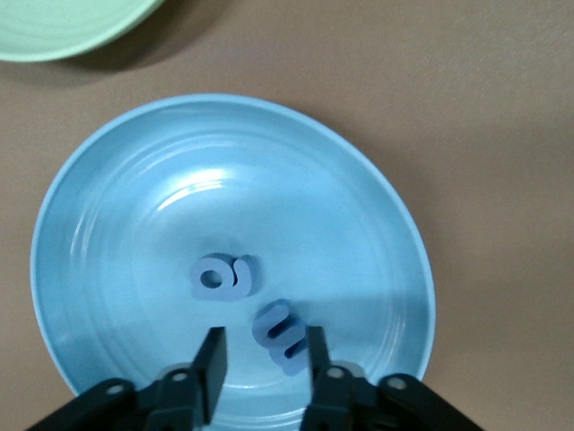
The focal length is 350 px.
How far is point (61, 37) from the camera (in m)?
0.16
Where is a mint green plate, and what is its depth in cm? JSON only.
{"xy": [63, 21], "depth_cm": 16.9}
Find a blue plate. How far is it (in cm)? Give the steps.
Pixel: (296, 180)
Endpoints: (30, 262), (429, 262)
Span in the image = 429 − 30 = 399 px
Real span ≈ 19.7 cm
Depth = focal length × real span / span in the image = 350 × 19.7 / 399 = 17.3 cm
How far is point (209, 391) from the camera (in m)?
0.13
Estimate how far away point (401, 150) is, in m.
0.17
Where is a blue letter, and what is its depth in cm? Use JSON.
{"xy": [280, 337], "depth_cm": 18.4}
